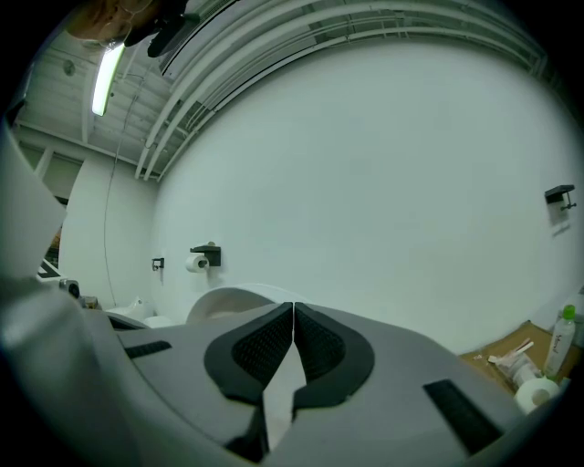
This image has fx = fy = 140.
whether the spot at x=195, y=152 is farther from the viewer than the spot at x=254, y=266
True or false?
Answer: True.
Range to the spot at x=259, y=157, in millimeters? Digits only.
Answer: 619
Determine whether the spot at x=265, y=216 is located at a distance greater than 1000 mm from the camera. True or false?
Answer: False.
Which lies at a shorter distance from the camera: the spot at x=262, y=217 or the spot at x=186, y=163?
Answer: spot at x=262, y=217
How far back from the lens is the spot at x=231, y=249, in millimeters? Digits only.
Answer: 613
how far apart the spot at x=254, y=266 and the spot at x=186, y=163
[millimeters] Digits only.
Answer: 1515
